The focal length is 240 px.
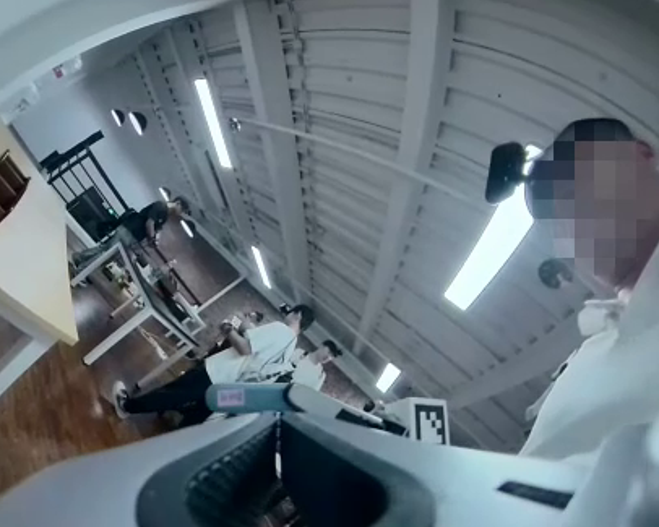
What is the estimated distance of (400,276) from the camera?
290.7cm

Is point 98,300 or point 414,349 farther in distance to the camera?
point 414,349

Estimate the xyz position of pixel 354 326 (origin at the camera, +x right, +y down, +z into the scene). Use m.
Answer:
(0.482, 1.161, 4.460)

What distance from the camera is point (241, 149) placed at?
11.967 feet

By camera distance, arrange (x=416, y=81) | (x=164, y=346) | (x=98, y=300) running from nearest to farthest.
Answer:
(x=416, y=81), (x=98, y=300), (x=164, y=346)

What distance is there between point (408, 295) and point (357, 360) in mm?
2129

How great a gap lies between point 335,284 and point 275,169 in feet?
7.121

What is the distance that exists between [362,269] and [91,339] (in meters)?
3.199

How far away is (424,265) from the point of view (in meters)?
2.534

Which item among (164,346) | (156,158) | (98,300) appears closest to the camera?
(98,300)

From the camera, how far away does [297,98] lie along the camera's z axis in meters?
2.282

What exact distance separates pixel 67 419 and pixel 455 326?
3.441m

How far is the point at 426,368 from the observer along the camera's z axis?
139.13 inches

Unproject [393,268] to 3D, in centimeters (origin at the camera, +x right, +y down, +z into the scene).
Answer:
(67.9, 4.6, 261.7)

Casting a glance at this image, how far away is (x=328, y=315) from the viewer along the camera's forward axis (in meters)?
4.606

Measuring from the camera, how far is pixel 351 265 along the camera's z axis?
350.1 cm

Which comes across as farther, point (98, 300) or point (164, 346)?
point (164, 346)

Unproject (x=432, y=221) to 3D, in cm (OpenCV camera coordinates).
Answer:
(91.6, -38.0, 216.8)

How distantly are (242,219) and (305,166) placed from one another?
2.419 meters

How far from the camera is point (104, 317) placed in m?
1.911

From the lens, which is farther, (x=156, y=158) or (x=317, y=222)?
(x=156, y=158)

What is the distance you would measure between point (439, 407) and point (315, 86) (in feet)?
8.466

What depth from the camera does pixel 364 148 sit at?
2202 mm
